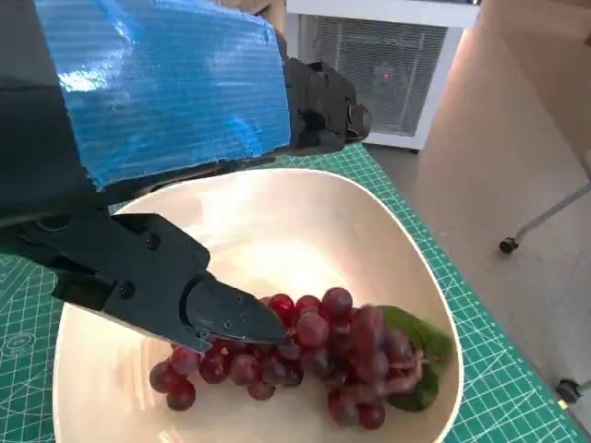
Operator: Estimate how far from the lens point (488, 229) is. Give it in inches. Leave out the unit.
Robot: 45.3
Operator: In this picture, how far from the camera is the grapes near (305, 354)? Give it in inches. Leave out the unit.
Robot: 8.4
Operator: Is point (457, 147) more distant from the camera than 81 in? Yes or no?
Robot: No
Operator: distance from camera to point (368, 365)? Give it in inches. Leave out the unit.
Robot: 7.8
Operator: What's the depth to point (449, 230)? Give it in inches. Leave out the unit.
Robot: 45.1
